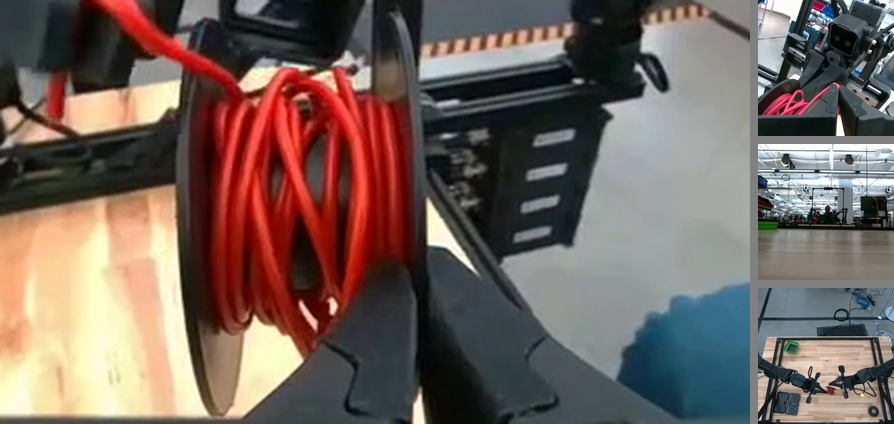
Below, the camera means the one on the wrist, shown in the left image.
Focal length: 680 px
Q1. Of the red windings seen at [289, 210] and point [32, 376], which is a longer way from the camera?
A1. That would be point [32, 376].

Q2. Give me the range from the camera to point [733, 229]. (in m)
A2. Around 1.664m.

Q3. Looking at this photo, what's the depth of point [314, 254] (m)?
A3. Its depth is about 0.111m.

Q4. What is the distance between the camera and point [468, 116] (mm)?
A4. Around 667mm.

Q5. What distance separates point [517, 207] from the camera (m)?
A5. I'd estimate 0.746m.

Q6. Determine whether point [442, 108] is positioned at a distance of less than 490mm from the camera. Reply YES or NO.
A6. NO

